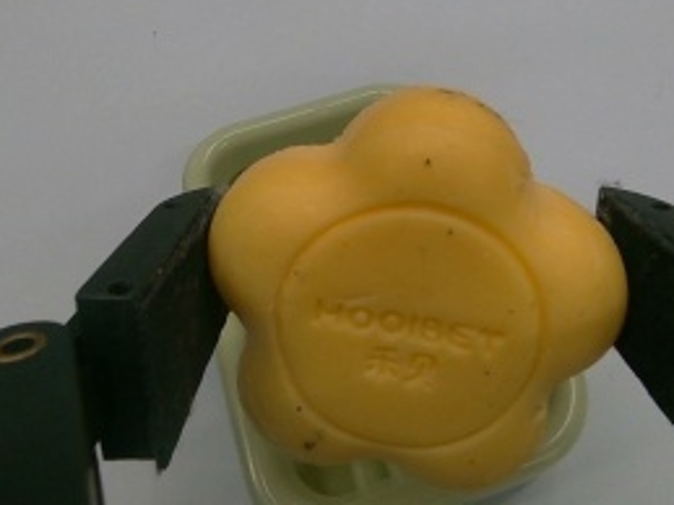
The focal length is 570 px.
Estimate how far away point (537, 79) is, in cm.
22.6
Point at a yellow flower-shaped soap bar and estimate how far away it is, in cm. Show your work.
Location: (420, 277)
Opposite edges: (273, 157), (538, 444)
Size in pixels = √((538 − 273)² + (444 − 157)²) = 391 px
Physical size ≈ 5.4 cm
Distance = focal length × physical size ÷ size in pixels = 570 × 5.4 ÷ 391 = 7.9 cm
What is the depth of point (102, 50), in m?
0.247
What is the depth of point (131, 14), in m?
0.258
